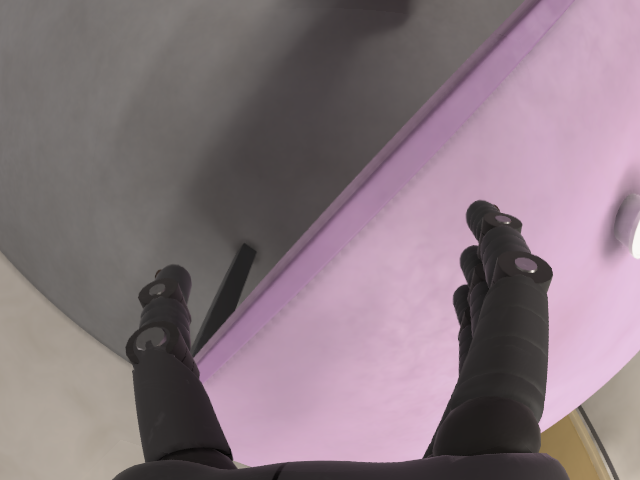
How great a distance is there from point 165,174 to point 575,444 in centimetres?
238.4

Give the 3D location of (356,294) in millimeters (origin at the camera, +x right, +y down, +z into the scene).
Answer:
(42, 62, 333)

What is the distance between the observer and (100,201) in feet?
3.714

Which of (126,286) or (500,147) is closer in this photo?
(500,147)

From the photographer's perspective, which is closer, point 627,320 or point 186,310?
point 186,310

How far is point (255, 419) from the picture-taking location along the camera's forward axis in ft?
1.543

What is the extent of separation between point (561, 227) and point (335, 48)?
917mm

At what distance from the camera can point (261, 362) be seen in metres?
0.390

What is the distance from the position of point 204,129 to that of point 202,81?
18.7cm

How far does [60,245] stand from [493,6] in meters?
2.425

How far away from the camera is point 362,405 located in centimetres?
44.2

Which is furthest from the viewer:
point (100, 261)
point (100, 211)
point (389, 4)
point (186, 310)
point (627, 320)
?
point (100, 261)

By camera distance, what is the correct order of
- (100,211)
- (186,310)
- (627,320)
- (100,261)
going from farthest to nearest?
(100,261), (100,211), (627,320), (186,310)

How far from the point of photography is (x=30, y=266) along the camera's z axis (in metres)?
1.321

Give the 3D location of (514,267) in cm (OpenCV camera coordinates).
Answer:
(5.3, 0.7, 6.8)

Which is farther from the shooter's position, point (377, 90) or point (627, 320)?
point (377, 90)

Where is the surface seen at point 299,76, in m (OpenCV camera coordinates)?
(-0.072, -0.576, 0.930)

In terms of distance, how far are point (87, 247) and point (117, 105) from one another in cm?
78.8

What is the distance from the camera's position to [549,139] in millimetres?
244

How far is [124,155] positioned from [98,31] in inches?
23.43

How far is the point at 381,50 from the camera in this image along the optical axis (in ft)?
2.889

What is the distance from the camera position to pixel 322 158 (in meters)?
1.067

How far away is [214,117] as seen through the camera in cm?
99.1
